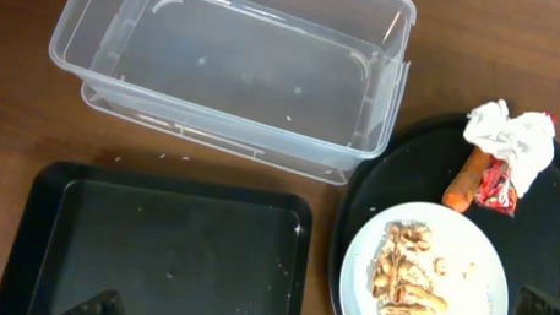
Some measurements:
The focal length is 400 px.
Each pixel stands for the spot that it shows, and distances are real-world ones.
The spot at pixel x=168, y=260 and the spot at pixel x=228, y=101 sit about 19.0 centimeters from each other.
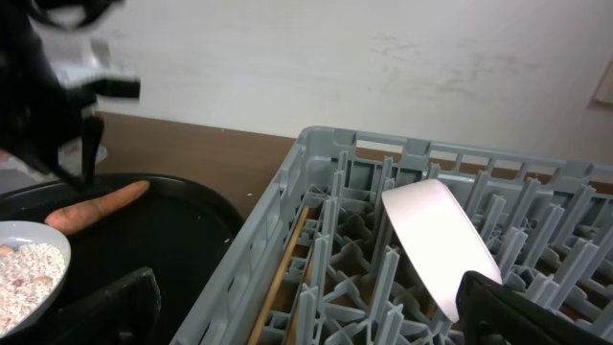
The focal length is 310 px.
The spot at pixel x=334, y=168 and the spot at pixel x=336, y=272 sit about 16.8 centimeters from each other.
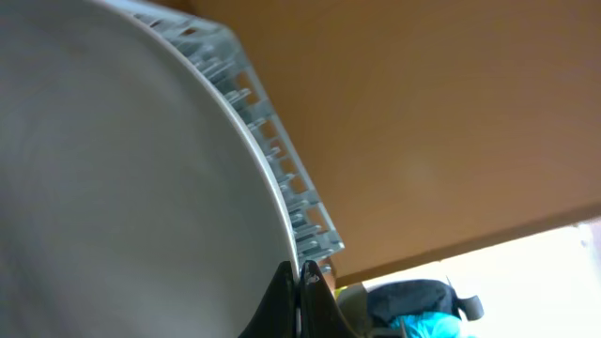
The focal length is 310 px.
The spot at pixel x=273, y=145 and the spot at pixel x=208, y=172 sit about 45.2 centimeters from each other.
